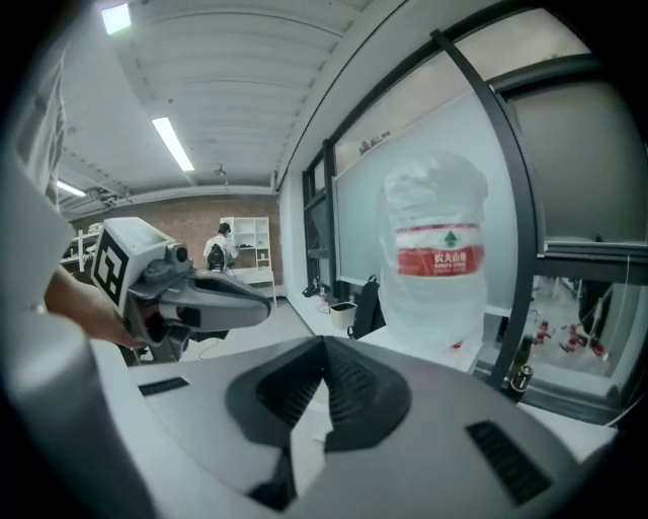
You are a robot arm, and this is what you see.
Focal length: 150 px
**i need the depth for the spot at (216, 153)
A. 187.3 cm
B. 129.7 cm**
A

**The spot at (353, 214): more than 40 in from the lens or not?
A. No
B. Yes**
B

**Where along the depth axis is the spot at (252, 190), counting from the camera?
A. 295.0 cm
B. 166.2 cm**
A

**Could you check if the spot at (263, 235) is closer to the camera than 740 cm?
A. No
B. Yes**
B

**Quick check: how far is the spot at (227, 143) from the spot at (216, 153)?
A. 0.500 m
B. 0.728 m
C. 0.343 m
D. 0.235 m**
C

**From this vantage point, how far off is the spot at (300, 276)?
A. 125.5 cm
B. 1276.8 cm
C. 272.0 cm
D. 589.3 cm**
C

